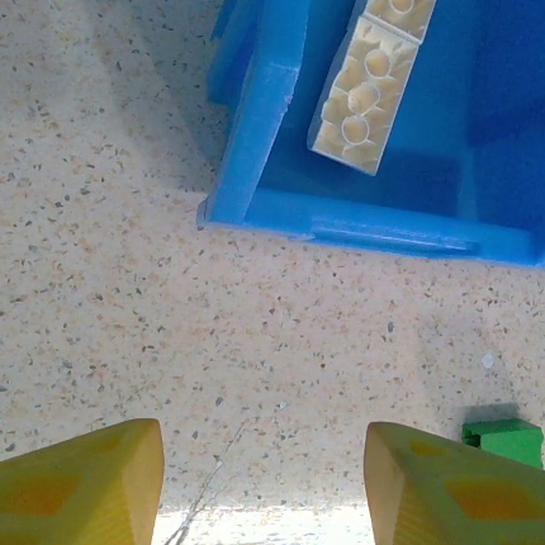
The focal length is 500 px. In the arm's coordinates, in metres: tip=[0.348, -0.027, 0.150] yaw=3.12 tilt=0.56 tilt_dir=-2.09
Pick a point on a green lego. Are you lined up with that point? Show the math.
Green lego: at (513, 439)
Where the gripper would land: (178, 344)
Gap right in the picture ≈ 0.173 m
Gap up in the picture ≈ -0.053 m
Picture right, in the arm's axes = (cos(yaw), sin(yaw)) = (cos(3.12), sin(3.12)) = (-1.000, 0.022)
Picture up, in the arm's axes = (-sin(yaw), cos(yaw)) = (-0.022, -1.000)
Move = gap right × picture right + gap up × picture up = 0.173 × (-1.000, 0.022) + (-0.053) × (-0.022, -1.000) = (-0.172, 0.057) m
New position = tip + move = (0.348, -0.027) + (-0.172, 0.057) = (0.176, 0.030) m
Distance to move = √((-0.172)² + 0.057²) = 0.181 m
Lined up (within 0.02 m)? 0.181 ≥ 0.02, so no
